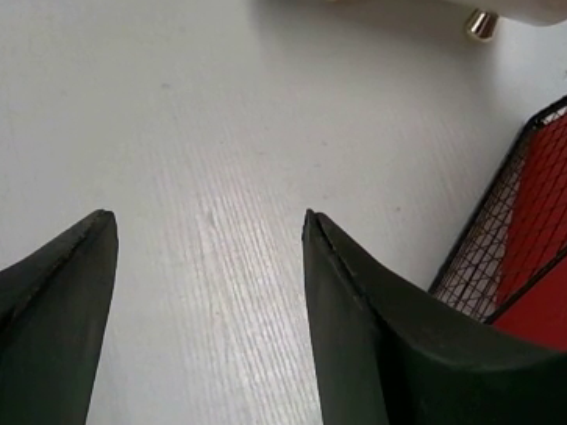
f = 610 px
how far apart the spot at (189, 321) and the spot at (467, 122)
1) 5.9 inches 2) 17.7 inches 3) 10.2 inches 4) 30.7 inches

3

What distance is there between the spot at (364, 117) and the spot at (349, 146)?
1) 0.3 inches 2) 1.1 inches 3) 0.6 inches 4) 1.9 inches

2

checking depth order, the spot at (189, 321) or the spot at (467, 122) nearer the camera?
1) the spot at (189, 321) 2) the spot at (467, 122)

1

